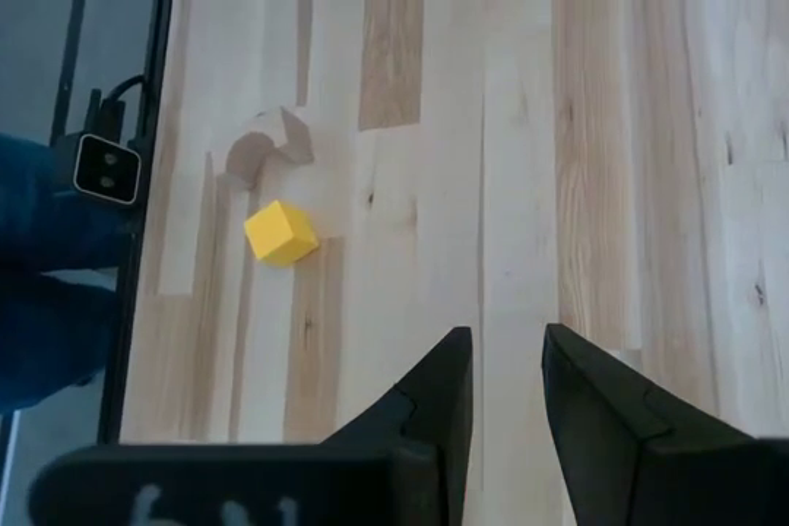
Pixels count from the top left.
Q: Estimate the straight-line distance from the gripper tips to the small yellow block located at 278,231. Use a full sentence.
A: The small yellow block located at 278,231 lies roughly 23 centimeters from the fingertips.
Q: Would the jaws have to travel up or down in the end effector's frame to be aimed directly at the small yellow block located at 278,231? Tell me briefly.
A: It's down in the gripper's frame.
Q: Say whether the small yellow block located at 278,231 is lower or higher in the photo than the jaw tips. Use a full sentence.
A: In the photo, the small yellow block located at 278,231 appears higher than the jaw tips.
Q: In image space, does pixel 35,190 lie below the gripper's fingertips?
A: No.
